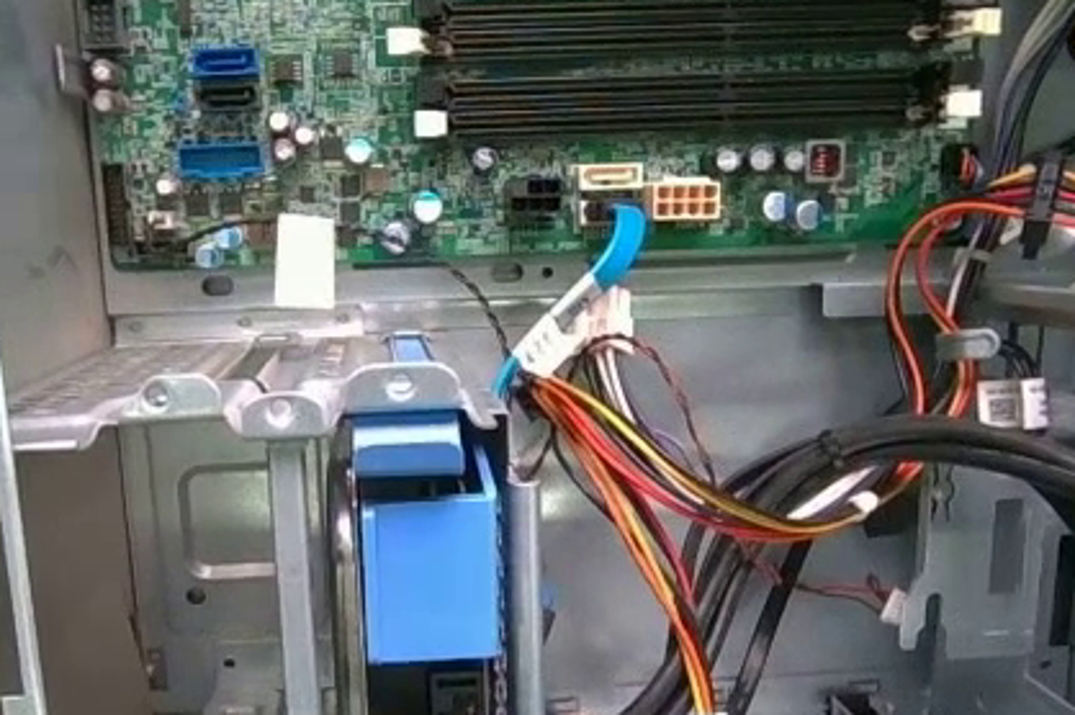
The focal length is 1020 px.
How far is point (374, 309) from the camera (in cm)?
30.3
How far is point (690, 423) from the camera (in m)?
0.32
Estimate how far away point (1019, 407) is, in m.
0.26
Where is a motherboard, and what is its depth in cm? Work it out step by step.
Pixel: (446, 39)
Opposite edges: (83, 46), (975, 46)
Size in the image = 975 - 83 = 892 px
Real size ≈ 24.0 cm
Depth = focal length · real size / size in the image = 1020 · 24.0 / 892 = 27.4 cm
